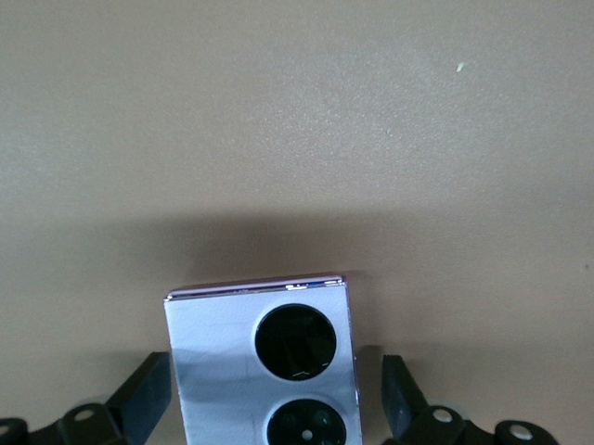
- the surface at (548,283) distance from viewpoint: 15 centimeters
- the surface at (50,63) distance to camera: 15 centimeters
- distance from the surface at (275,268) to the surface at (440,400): 9 centimeters
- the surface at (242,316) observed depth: 14 centimeters
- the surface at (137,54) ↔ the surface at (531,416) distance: 23 centimeters
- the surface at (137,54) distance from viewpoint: 14 centimeters
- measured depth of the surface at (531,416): 16 centimeters
